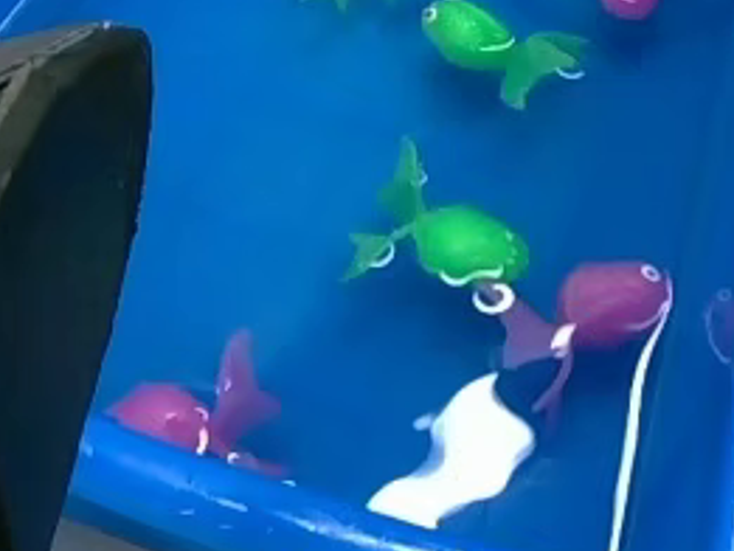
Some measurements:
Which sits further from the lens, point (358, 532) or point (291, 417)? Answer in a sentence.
Seen from the camera, of point (291, 417) and point (358, 532) the further one is point (291, 417).
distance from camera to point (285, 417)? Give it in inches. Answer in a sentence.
The depth of point (285, 417) is 8.8 in.
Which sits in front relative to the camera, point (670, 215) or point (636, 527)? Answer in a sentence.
Comparing point (670, 215) with point (636, 527), the nearer to the camera is point (636, 527).
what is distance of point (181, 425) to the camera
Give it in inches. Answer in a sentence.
Looking through the camera, point (181, 425) is about 8.5 in away.
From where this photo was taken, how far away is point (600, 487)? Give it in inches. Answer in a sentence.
The range from the camera to point (600, 487) is 8.4 in.
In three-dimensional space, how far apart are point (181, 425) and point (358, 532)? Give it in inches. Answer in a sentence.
From point (181, 425) to point (358, 532) it is 2.9 in.
